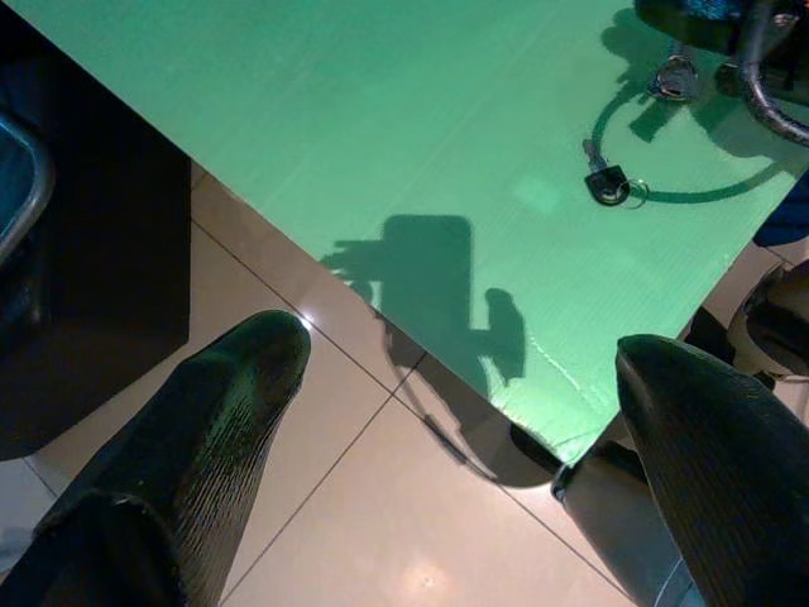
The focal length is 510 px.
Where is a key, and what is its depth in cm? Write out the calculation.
Pixel: (608, 183)
Endpoints: (582, 142), (619, 202)
Size in pixels = √((619 - 582)² + (202 - 142)²) = 70 px
Physical size ≈ 3.9 cm
Depth = focal length × physical size / size in pixels = 510 × 3.9 / 70 = 28.4 cm
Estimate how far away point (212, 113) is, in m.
0.307
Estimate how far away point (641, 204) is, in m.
0.265
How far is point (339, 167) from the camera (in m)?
0.291
